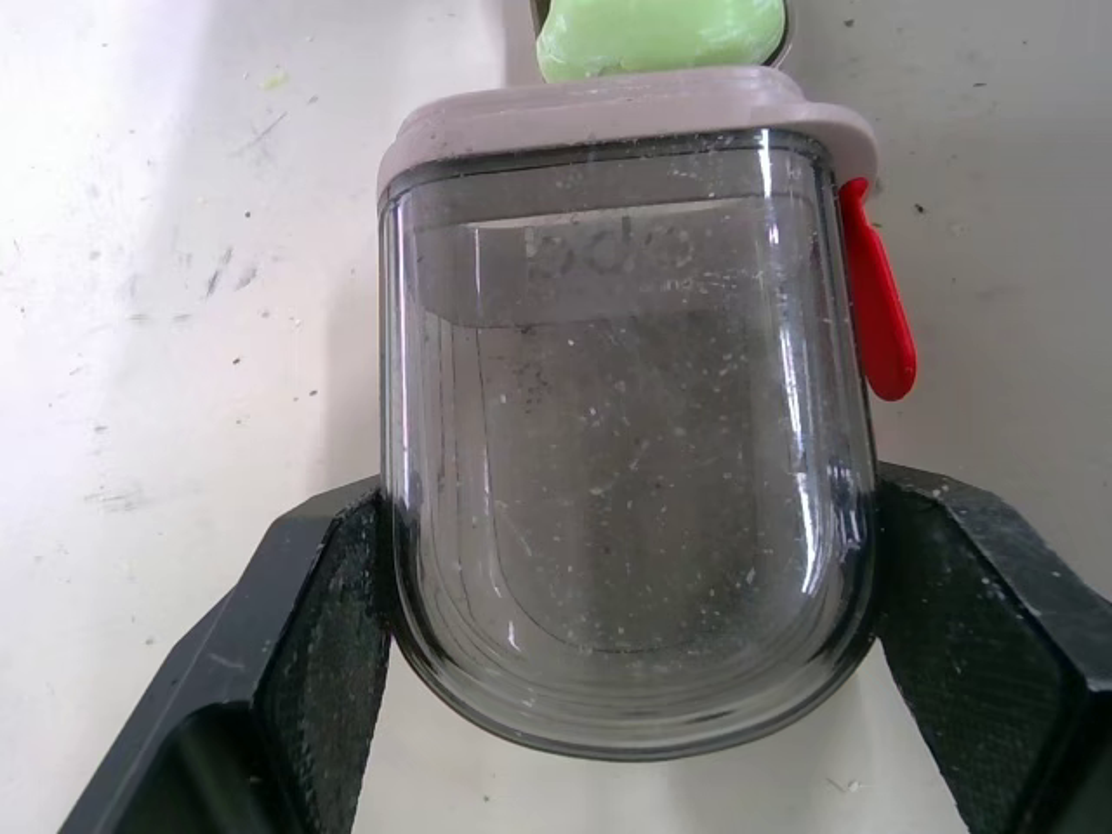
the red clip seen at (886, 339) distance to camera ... 9.1 cm
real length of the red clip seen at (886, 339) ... 3.2 cm
